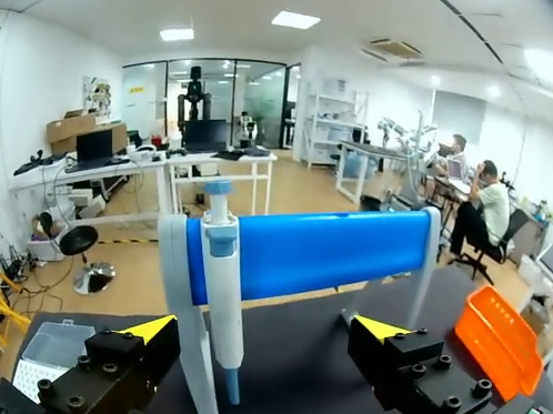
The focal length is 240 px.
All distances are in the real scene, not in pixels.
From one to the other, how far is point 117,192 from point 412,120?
249.98 inches

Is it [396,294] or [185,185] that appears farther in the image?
[185,185]

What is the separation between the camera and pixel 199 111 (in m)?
2.752

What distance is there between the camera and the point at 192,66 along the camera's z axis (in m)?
4.572

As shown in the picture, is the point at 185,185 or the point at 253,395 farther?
the point at 185,185

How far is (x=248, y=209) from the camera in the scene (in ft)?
8.630

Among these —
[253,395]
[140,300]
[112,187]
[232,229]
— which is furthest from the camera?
[112,187]

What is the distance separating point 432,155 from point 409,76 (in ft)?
10.280

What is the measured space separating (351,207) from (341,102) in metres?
2.589

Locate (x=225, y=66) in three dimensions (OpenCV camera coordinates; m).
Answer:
(-1.126, -3.390, 4.797)

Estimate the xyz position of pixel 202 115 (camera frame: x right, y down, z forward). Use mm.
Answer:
(-921, -1190, 2769)

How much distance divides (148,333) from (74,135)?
127.98 inches

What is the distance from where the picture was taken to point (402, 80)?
4.472 metres

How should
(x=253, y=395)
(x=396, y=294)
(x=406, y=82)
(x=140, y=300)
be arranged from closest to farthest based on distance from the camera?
(x=253, y=395)
(x=396, y=294)
(x=140, y=300)
(x=406, y=82)

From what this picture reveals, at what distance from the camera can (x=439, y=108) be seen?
15.040ft

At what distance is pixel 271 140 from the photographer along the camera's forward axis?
19.218 feet

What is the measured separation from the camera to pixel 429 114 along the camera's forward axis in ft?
16.310

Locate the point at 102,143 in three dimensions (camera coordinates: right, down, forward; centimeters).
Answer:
(-133.7, -54.3, 143.4)

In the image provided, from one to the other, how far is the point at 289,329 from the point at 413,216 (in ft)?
0.948

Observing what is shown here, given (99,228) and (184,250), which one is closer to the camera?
(184,250)

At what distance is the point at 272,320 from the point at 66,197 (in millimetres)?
2699

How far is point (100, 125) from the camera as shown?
119.83 inches

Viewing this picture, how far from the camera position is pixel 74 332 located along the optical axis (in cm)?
24.7
